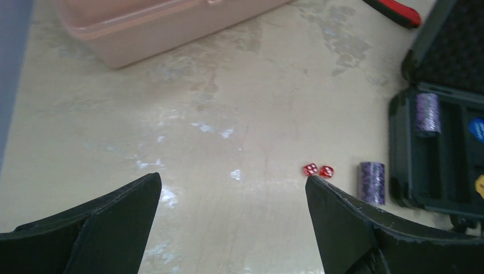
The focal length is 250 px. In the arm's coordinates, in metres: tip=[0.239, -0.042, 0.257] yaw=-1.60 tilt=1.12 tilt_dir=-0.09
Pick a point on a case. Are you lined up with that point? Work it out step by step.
Case: at (436, 162)
Where the gripper would land if lowered straight down: (217, 197)
Offset right in the picture: about 0.362 m
Offset up in the picture: about 0.059 m
Picture right, in the arm's axes = (cos(yaw), sin(yaw)) = (cos(-1.60), sin(-1.60)) = (-0.029, -1.000)
Picture up, in the arm's axes = (-sin(yaw), cos(yaw)) = (1.000, -0.029)
Move = offset right * picture right + offset up * picture up = 0.362 * (-0.029, -1.000) + 0.059 * (1.000, -0.029) = (0.049, -0.364) m
Target = tip + move = (0.239, -0.042) + (0.049, -0.364) = (0.288, -0.406) m
Distance to move = sqrt(0.049^2 + (-0.364)^2) = 0.367 m
Lined up (within 0.02 m)? 0.367 >= 0.02, so no
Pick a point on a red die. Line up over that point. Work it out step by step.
Red die: at (310, 169)
Where the gripper would land if lowered straight down: (217, 197)
Offset right in the picture: about 0.154 m
Offset up in the picture: about 0.048 m
Picture right, in the arm's axes = (cos(yaw), sin(yaw)) = (cos(-1.60), sin(-1.60)) = (-0.029, -1.000)
Picture up, in the arm's axes = (-sin(yaw), cos(yaw)) = (1.000, -0.029)
Move = offset right * picture right + offset up * picture up = 0.154 * (-0.029, -1.000) + 0.048 * (1.000, -0.029) = (0.044, -0.155) m
Target = tip + move = (0.239, -0.042) + (0.044, -0.155) = (0.283, -0.197) m
Distance to move = sqrt(0.044^2 + (-0.155)^2) = 0.161 m
Lined up to begin with (within 0.02 m)? 0.161 >= 0.02, so no
